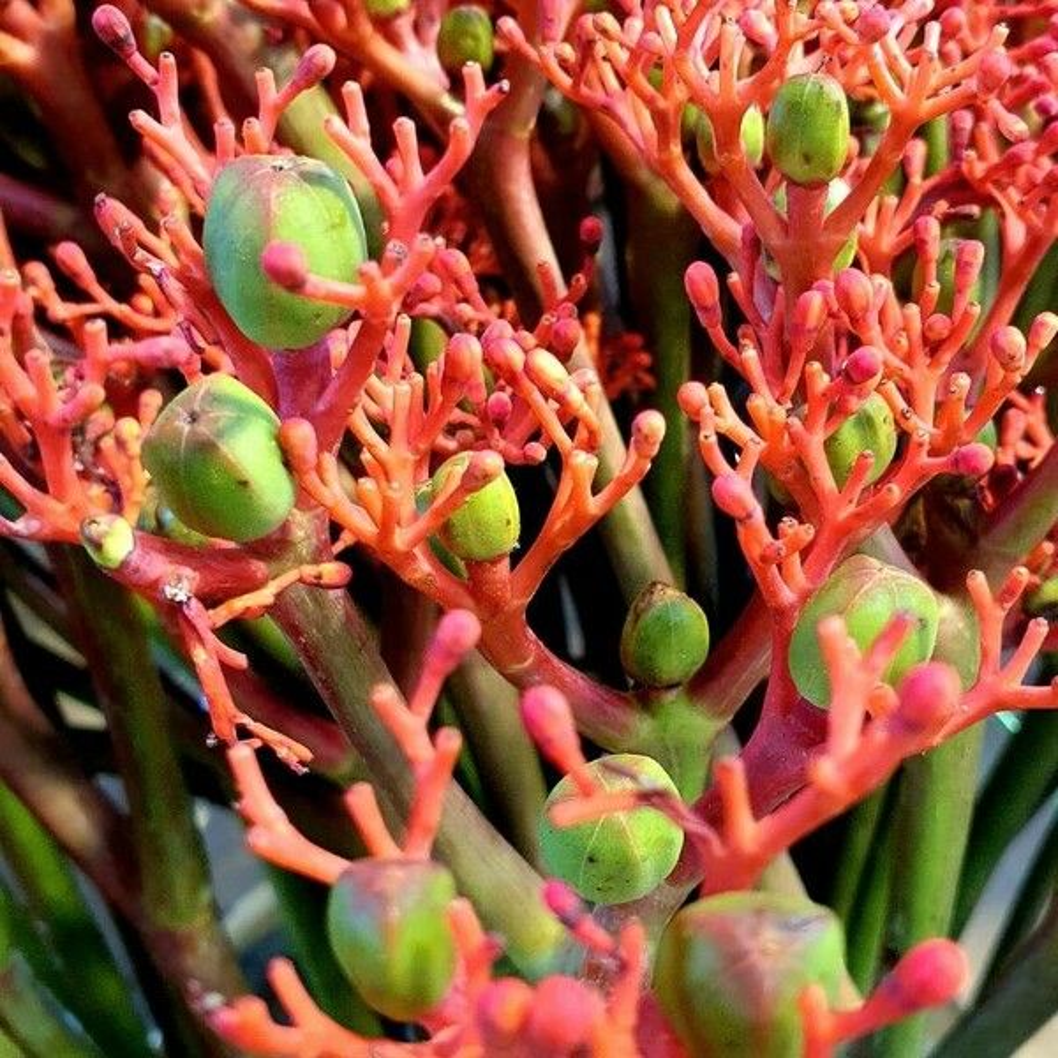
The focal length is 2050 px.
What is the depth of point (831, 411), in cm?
17.1
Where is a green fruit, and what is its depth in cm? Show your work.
Location: (288, 219)
Edge pixels: (279, 156), (281, 348)
Size in the image = √((281 − 279)² + (348 − 156)²) = 192 px
Physical size ≈ 1.4 cm
Distance = focal length × physical size ÷ size in the image = 2050 × 1.4 ÷ 192 = 14.9 cm
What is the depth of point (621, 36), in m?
0.184
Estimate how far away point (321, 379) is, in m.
0.159
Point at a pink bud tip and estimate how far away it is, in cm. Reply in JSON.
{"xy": [931, 974], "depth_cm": 12.0}
